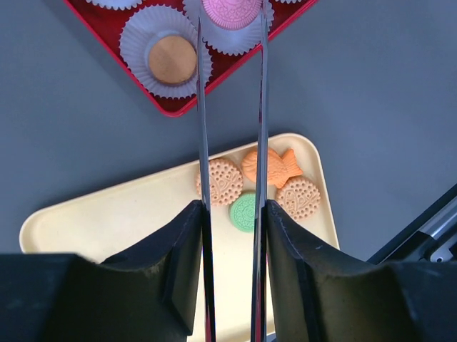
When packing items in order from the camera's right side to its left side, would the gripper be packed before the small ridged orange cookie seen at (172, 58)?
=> yes
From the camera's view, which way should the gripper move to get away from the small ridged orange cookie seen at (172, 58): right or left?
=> right
